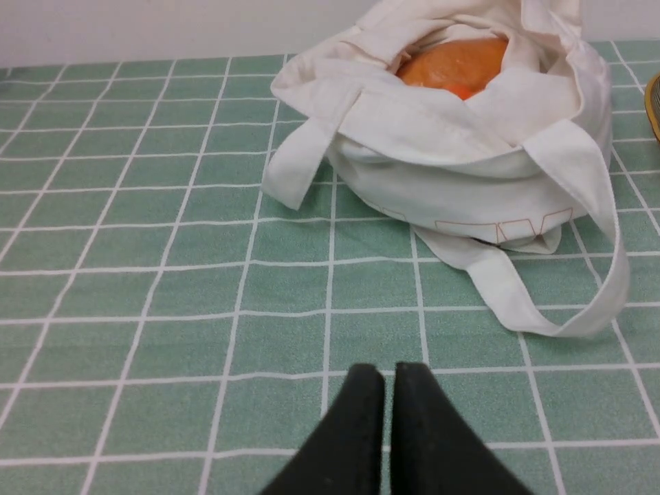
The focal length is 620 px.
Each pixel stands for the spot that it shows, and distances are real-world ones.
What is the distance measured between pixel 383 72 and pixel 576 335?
16.5cm

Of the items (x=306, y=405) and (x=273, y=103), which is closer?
(x=306, y=405)

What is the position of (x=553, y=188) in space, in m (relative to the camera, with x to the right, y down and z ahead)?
(0.112, -0.030, 0.305)

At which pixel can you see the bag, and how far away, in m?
[468, 158], 0.290 m

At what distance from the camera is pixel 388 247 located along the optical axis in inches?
13.92

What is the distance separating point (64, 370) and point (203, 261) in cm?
9.0

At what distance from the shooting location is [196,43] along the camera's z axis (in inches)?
22.03

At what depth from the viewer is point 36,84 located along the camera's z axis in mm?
536

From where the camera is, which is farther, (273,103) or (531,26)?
(273,103)

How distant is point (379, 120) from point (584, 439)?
172 mm

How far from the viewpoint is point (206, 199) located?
39.8 centimetres

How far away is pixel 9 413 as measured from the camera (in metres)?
0.284

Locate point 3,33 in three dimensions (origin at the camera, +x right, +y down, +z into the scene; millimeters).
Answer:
(-276, -182, 552)

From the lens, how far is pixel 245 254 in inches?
14.03

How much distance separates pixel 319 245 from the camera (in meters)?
0.359

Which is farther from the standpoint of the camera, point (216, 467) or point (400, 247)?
point (400, 247)

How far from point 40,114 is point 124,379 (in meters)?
0.286

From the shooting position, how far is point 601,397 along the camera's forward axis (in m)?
0.271
